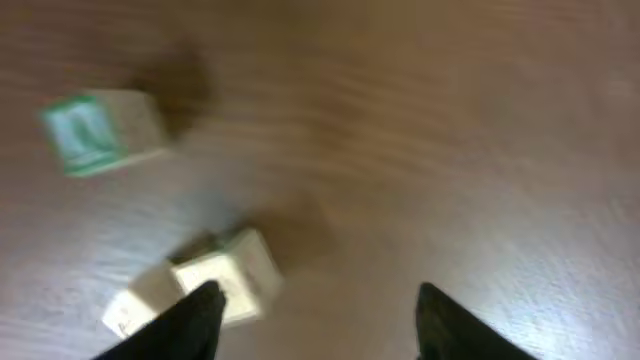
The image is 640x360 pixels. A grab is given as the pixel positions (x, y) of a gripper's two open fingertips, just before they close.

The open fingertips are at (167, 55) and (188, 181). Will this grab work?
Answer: No

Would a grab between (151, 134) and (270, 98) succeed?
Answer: No

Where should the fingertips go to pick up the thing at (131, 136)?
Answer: [[112, 67], [142, 187]]

